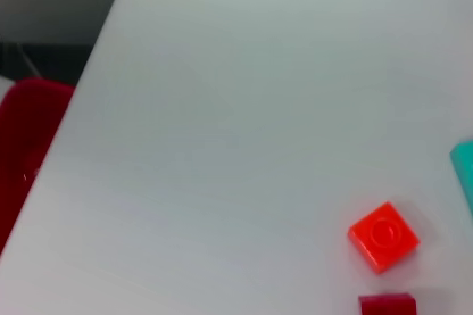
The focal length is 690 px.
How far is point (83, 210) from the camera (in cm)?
22.0
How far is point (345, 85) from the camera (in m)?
0.231
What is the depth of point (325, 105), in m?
0.229
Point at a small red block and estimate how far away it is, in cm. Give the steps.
Position in the image: (383, 237)
Opposite edges: (367, 216), (400, 260)
Size in pixels = sqrt((400 - 367)^2 + (260 - 216)^2) = 55 px
True size: about 1.5 cm
Depth = focal length * true size / size in pixels = 690 * 1.5 / 55 = 18.8 cm
